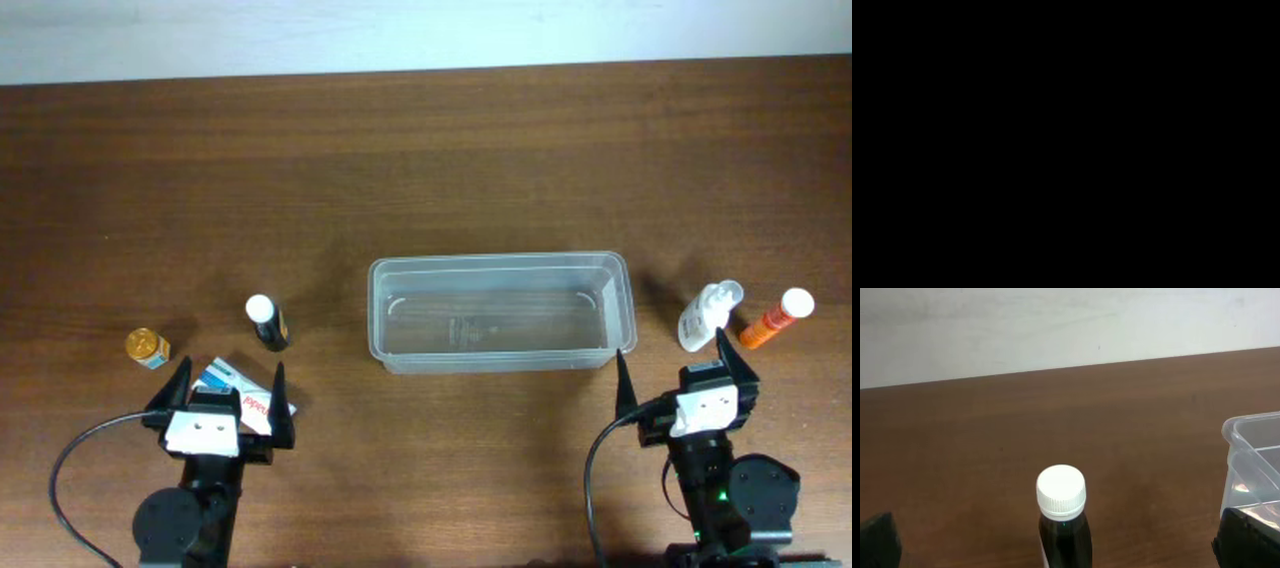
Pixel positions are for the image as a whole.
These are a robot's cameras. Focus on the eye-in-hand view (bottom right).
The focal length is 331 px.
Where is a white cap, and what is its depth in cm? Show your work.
Position in the image: (1061, 492)
Edge pixels: (1061, 465), (1061, 520)
Apparent size = 520 − 465 = 55 px
Actual size ≈ 3.4 cm
Depth = focal length × actual size / apparent size = 331 × 3.4 / 55 = 20.5 cm
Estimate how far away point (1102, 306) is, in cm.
58.3
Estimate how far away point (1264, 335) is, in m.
0.647
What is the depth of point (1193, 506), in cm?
31.8
